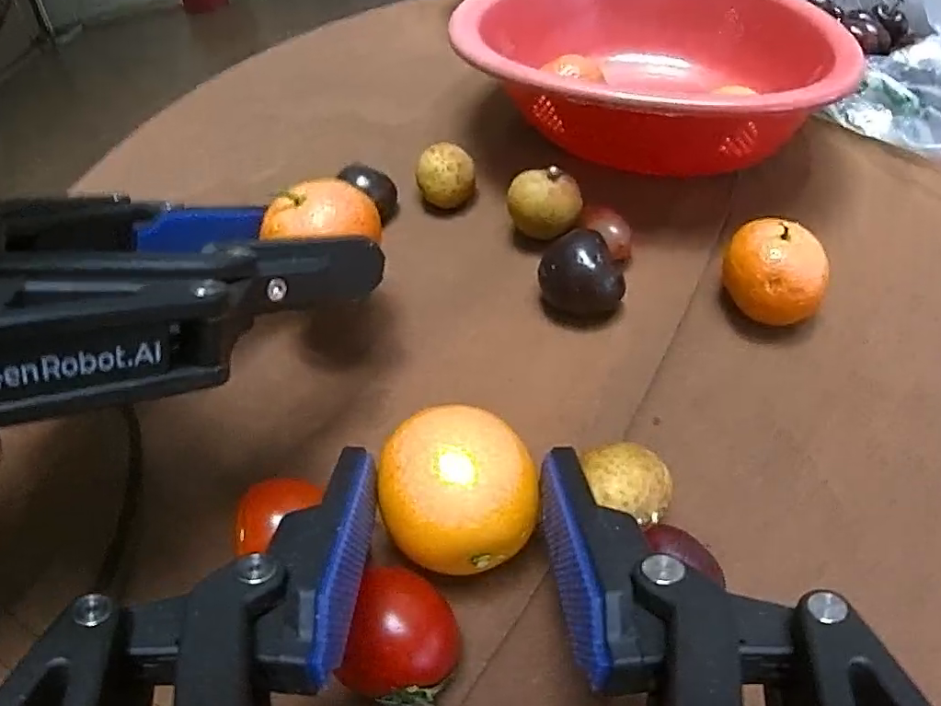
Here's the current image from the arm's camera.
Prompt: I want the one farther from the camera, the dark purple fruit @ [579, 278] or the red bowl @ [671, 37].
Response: the red bowl

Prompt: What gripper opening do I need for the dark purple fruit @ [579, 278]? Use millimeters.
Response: about 26 millimeters

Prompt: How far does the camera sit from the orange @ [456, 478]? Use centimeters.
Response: about 12 centimeters

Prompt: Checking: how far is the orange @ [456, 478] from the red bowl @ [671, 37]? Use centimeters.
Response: about 29 centimeters

